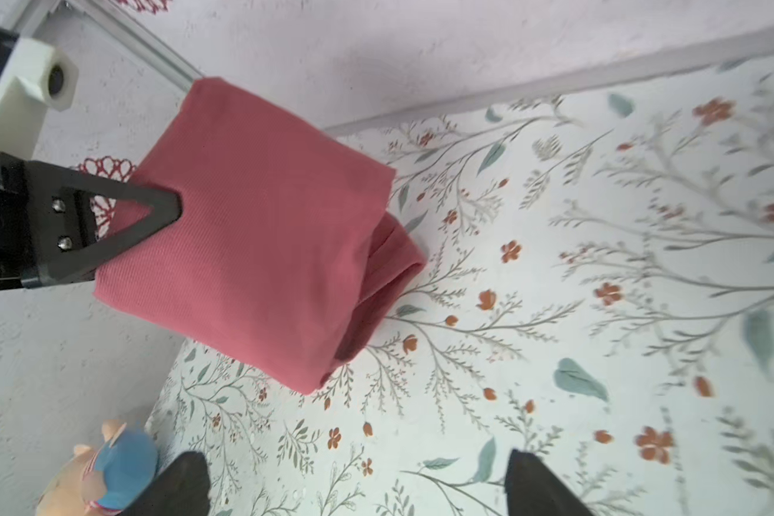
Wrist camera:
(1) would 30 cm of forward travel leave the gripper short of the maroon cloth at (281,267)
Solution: No
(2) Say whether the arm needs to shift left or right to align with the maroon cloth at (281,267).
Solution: Left
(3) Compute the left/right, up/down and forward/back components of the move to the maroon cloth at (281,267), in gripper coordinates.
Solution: 5.2 cm to the left, then 3.7 cm down, then 16.7 cm forward
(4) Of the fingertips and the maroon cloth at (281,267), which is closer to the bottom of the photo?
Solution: The fingertips
